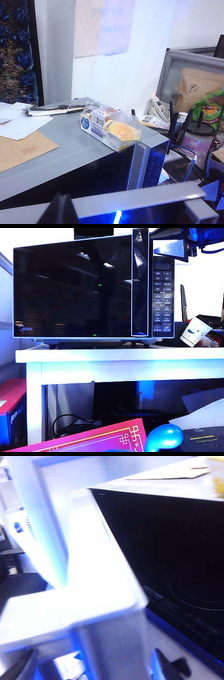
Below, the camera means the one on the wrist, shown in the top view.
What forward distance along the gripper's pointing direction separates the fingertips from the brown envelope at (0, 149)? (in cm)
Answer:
26.0 cm along the approach axis.
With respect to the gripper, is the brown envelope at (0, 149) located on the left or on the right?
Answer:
Easy: left.
